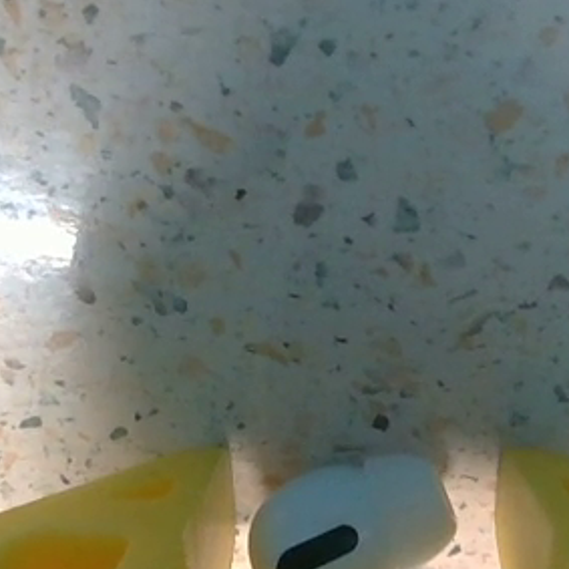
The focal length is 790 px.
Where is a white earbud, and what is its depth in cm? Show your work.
Pixel: (334, 537)
Edge pixels: (250, 532), (422, 562)
Apparent span = sqrt((422 - 250)^2 + (562 - 532)^2) = 175 px
Physical span: about 1.9 cm
Depth = focal length * physical span / apparent span = 790 * 1.9 / 175 = 8.6 cm
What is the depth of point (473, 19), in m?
0.071
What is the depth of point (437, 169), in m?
0.076
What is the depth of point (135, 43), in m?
0.072
